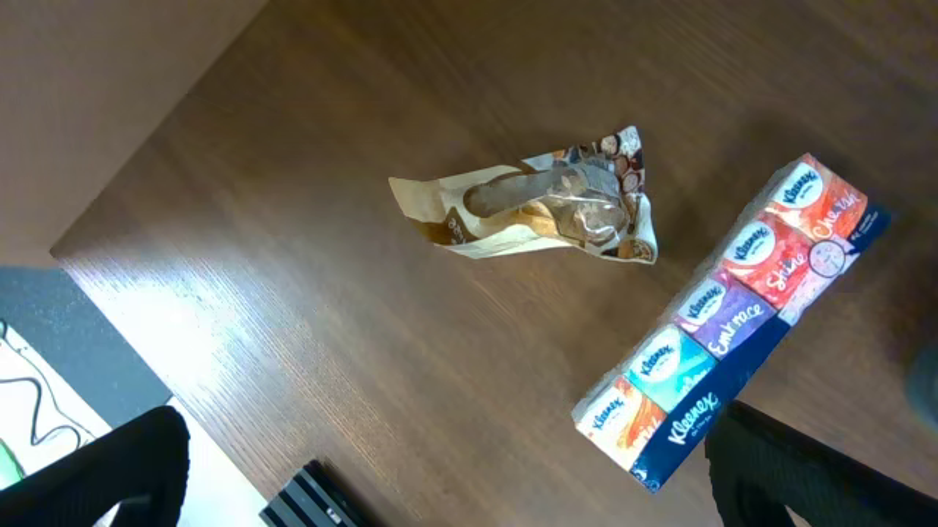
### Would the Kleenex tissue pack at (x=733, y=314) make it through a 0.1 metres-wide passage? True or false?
true

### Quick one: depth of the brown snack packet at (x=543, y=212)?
37.7 centimetres

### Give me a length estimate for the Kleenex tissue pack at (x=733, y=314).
26.2 centimetres

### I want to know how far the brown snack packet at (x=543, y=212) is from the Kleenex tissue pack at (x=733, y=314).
15.7 centimetres

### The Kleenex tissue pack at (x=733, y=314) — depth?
34.1 centimetres

